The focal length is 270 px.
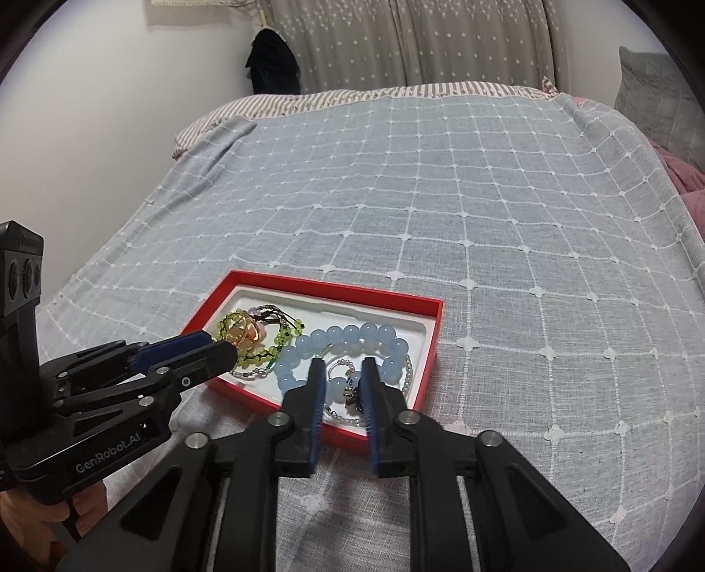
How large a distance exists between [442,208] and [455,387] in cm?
26.6

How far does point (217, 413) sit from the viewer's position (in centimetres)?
18.8

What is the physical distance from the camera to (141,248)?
19.10 inches

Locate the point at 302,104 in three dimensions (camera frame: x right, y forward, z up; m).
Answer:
(-0.147, 0.751, 0.667)

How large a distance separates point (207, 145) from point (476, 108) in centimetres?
83.6

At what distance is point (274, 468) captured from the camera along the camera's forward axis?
0.061 metres

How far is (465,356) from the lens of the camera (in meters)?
0.188

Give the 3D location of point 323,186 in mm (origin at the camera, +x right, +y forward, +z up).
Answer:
(-40, 470, 206)

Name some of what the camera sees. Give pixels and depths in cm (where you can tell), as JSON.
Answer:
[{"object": "small dark charm", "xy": [350, 394], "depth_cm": 14.4}, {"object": "fine pearl chain", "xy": [335, 361]}]

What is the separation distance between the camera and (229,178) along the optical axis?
2.194 feet

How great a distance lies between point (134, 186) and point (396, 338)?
61.25 inches

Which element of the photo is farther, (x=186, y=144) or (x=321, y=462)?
(x=186, y=144)

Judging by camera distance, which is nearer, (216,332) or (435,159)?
(216,332)

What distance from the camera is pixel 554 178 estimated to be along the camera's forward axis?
1.201ft

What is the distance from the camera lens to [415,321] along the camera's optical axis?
0.553 ft

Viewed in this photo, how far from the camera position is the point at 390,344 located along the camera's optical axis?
0.521ft

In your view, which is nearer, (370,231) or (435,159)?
(370,231)

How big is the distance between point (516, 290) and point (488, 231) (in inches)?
4.15
